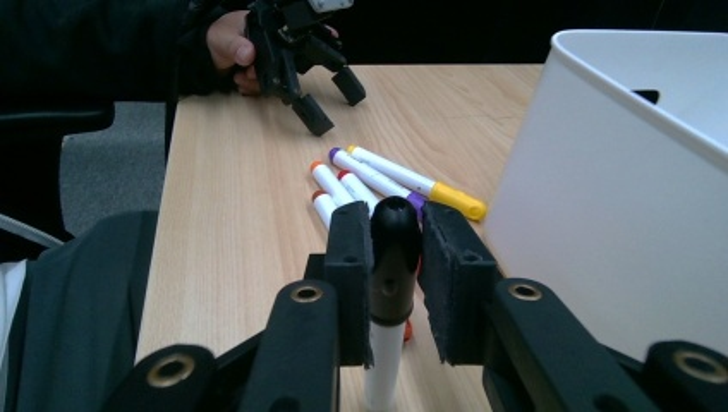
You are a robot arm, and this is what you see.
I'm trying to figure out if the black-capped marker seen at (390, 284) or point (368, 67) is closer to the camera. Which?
the black-capped marker seen at (390, 284)
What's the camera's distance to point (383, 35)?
1112 mm
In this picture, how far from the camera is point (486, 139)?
403 mm
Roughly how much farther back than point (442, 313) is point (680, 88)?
180 mm
